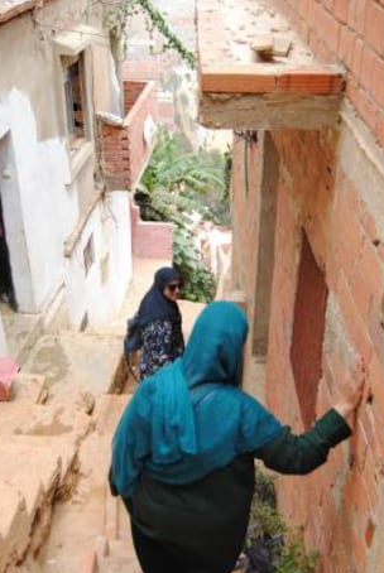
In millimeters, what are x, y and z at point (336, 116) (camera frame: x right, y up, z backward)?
(536, 630, -2338)

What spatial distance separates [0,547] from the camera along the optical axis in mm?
3167

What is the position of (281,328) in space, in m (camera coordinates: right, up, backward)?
(0.59, -0.28, -4.20)

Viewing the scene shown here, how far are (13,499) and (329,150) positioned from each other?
249 centimetres

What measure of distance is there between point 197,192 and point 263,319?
9.50m

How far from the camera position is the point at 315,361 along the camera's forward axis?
347 cm

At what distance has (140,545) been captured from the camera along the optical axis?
2.96 m

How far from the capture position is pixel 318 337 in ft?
11.0

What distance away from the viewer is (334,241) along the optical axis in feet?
8.29

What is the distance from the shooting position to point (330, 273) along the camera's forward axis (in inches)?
103

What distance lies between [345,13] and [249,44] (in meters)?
0.79

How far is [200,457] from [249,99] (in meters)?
1.38

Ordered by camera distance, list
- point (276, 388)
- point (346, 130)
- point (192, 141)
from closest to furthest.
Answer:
point (346, 130) → point (276, 388) → point (192, 141)

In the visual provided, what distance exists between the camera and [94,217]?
375 inches

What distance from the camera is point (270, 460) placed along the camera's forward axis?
2.46 m

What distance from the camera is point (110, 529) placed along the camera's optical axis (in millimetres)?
4157

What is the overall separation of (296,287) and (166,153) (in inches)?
457

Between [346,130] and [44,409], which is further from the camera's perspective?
[44,409]

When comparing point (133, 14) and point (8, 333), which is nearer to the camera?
point (8, 333)

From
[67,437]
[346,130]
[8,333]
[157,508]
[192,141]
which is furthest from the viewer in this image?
[192,141]

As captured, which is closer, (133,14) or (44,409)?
(44,409)

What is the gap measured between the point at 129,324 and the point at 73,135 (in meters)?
4.03

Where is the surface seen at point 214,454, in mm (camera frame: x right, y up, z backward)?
(86, -659, -2490)
